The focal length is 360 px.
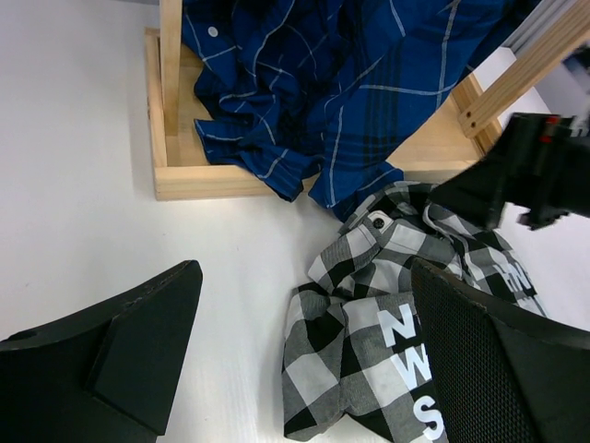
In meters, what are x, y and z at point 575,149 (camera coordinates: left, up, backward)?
(-0.223, 0.059, -0.288)

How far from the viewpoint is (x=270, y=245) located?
448 mm

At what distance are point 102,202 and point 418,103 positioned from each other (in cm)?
35.0

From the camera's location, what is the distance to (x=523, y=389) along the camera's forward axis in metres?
0.071

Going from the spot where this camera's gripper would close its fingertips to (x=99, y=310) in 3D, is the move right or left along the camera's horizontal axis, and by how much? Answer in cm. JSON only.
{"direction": "left", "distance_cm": 5.3}

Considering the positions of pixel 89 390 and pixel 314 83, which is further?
pixel 314 83

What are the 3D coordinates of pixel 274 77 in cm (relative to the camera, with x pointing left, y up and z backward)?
(3.3, 18.8, -47.0)

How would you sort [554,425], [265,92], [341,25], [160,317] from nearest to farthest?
[554,425] < [160,317] < [341,25] < [265,92]

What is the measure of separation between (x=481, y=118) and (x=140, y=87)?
55.2 cm

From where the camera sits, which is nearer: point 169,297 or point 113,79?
point 169,297

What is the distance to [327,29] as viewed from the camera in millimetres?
369

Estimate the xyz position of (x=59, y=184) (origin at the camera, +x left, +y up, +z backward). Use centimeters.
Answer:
(27.1, 4.3, -40.1)

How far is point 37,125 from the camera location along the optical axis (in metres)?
0.423

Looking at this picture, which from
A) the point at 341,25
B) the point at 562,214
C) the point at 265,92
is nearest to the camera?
the point at 562,214

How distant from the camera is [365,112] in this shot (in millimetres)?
337

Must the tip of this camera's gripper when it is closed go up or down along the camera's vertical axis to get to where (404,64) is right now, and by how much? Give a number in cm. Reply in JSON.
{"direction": "up", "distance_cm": 14.6}

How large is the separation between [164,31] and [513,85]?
0.519 m

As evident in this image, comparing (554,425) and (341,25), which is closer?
(554,425)

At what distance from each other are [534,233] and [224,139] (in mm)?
529

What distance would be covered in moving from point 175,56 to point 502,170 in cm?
32.5

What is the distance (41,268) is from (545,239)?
2.368 ft

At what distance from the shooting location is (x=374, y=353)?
0.336 metres

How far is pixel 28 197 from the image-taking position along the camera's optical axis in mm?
385

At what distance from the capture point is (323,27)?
1.335ft

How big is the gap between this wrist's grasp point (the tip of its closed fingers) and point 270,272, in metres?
0.288

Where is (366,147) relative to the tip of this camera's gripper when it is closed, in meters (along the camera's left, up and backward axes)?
(-0.063, 0.091, -0.197)

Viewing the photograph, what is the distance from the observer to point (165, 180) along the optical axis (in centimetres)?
39.3
